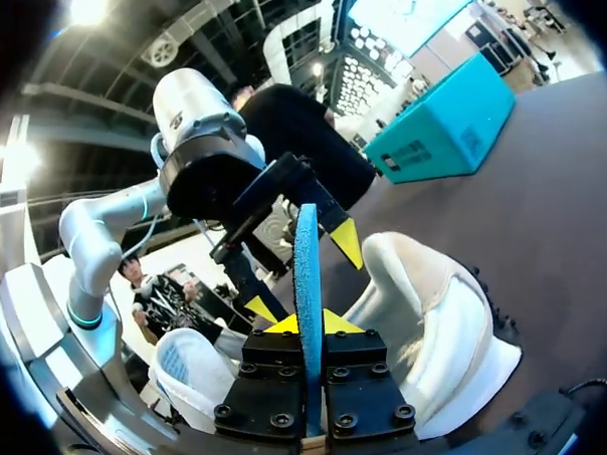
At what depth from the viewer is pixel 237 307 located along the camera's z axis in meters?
3.210

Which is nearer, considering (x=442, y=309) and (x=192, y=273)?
(x=442, y=309)

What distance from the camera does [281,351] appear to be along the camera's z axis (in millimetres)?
70

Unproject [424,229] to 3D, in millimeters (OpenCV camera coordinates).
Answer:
(182, 2, 282)

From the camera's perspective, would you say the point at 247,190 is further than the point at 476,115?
No

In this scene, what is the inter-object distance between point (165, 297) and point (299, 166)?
1498 mm

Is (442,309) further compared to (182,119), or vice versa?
(182,119)

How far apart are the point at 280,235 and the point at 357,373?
120.66 inches

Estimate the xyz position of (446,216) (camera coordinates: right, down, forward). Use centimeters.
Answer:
(20.4, -1.7, 25.3)

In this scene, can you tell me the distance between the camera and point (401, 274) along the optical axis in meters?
0.074

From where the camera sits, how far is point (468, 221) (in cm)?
20.2

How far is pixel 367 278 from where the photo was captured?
32.3 centimetres

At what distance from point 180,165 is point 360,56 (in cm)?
736.8

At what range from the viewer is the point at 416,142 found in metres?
0.331

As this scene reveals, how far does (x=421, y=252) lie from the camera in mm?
76

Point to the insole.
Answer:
(307,257)

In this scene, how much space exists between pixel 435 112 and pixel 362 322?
0.305 meters

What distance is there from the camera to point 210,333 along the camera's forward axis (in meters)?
1.251
